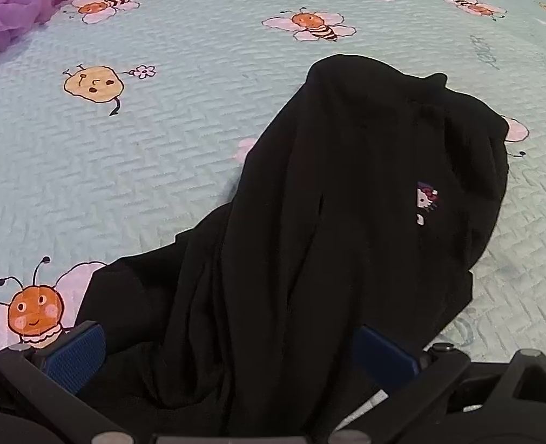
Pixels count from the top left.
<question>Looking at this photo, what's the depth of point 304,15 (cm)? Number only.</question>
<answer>62.7</answer>
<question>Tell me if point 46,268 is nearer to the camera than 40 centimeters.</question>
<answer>yep</answer>
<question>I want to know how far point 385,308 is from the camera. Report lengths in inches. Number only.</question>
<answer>9.0</answer>
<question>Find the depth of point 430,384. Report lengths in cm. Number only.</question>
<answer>8.1</answer>
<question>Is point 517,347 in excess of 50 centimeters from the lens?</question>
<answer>nope</answer>
